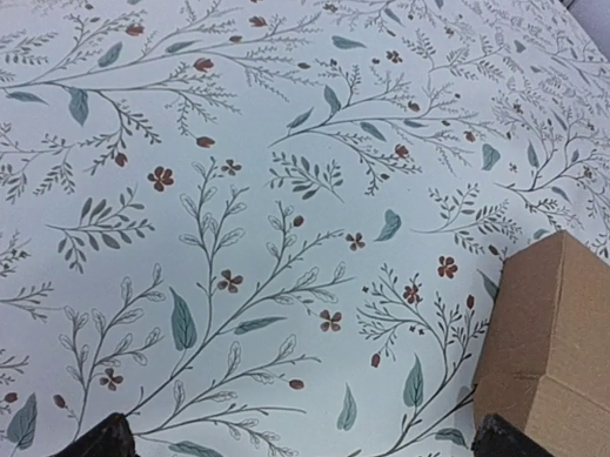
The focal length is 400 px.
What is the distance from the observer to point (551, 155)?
346mm

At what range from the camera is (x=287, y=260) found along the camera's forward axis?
0.778 ft

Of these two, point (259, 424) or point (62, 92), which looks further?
point (62, 92)

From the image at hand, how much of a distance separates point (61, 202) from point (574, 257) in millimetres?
324

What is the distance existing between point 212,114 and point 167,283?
122 millimetres

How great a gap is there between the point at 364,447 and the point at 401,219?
14.9cm

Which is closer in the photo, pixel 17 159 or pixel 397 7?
pixel 17 159

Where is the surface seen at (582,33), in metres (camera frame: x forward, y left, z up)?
(0.527, -0.482, 0.342)

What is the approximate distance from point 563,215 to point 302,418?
0.950 feet

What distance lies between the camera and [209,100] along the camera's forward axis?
0.271 m

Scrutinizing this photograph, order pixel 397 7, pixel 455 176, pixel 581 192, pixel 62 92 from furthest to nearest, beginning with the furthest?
pixel 397 7 → pixel 581 192 → pixel 455 176 → pixel 62 92

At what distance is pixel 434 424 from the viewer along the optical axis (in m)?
0.216

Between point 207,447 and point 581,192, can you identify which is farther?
point 581,192

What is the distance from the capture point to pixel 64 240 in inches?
8.20

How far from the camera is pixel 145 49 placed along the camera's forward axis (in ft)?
0.913

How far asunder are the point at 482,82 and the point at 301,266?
0.908ft

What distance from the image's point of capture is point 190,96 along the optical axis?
10.58 inches

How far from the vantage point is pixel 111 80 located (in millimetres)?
259

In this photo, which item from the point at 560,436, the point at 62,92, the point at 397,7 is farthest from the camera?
the point at 397,7

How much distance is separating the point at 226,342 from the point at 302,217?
0.090 m

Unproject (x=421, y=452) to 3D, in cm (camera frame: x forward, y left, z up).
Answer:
(20.7, -7.0, -13.4)

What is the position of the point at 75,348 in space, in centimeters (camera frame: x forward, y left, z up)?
(18.7, 12.5, -6.5)

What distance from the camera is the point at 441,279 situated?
257mm
